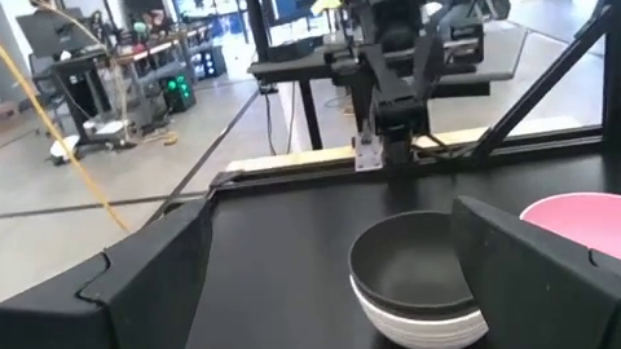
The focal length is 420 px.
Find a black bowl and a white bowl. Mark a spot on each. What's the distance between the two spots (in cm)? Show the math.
Black bowl: at (405, 270), depth ≈ 46.3 cm
White bowl: at (431, 336), depth ≈ 35.3 cm
Offset across the image ≈ 2.5 cm
Depth offset = 46.3 - 35.3 = 11.0 cm
Total distance = √(offset across the image² + depth offset²) = √(2.5² + 11.0²) = 11.3 cm
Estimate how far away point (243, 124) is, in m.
4.044
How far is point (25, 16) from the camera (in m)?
3.693
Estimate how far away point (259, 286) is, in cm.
56.7
